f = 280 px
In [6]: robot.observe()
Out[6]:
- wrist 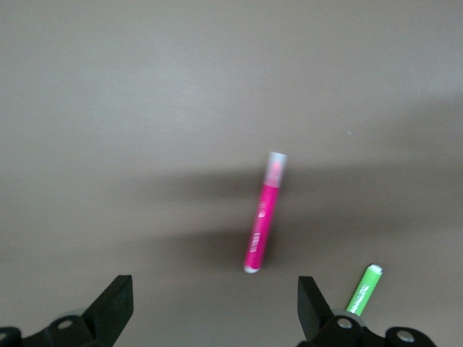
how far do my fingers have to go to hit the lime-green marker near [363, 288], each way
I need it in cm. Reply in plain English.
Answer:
16.0 cm right, 8.1 cm down and 15.1 cm forward, relative to the hand.
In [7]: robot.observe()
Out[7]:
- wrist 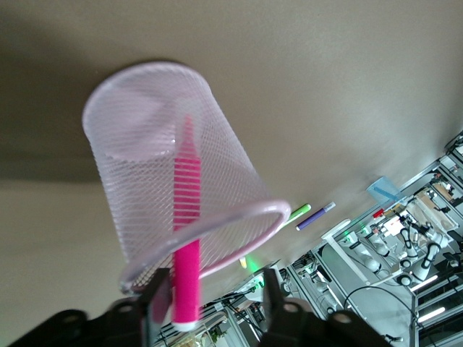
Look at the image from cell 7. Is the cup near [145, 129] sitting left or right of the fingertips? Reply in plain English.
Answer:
My answer: left.
